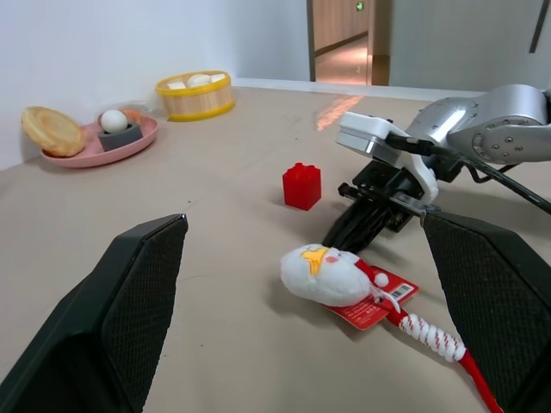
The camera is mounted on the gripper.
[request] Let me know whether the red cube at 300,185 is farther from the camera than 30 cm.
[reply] Yes
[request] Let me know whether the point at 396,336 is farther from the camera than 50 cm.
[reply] No
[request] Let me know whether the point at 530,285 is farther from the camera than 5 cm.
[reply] Yes
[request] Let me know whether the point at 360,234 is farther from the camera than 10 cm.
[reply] Yes
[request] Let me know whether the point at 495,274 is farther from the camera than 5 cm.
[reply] Yes
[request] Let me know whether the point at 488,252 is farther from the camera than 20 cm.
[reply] No
